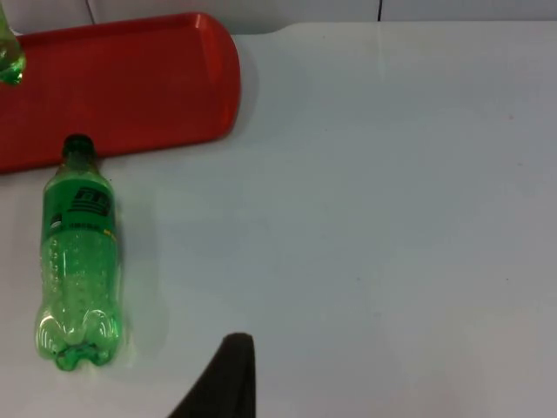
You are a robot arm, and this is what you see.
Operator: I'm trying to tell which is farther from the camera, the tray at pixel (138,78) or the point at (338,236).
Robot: tray at pixel (138,78)
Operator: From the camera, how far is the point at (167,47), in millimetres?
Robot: 700
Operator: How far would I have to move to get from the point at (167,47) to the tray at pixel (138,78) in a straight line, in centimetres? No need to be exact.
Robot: 7
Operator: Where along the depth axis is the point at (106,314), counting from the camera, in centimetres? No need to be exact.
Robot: 40
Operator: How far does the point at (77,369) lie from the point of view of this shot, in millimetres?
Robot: 420
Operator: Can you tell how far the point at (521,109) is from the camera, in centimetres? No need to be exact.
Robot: 60
